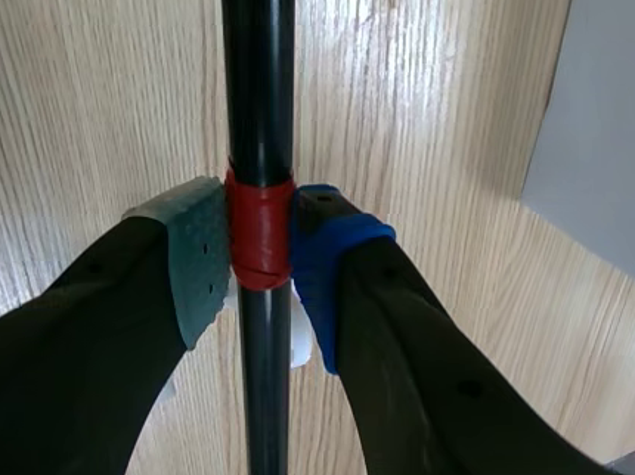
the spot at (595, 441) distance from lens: 19.3 in
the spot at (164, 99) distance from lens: 7.6 in
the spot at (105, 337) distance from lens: 3.1 in
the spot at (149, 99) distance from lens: 7.5 in
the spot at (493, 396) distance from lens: 2.5 in
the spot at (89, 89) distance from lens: 7.1 in
